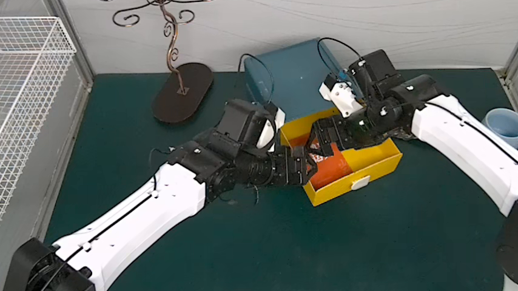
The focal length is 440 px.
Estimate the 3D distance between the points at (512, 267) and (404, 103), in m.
0.242
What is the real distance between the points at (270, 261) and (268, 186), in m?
0.262
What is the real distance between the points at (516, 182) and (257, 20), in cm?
75.4
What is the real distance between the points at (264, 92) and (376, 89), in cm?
27.8
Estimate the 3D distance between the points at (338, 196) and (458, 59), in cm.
56.9
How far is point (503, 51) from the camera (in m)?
1.219
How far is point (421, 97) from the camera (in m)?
0.632
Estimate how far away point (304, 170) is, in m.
0.727
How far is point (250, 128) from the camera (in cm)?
64.6
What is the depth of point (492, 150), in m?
0.554
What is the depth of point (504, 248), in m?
0.534
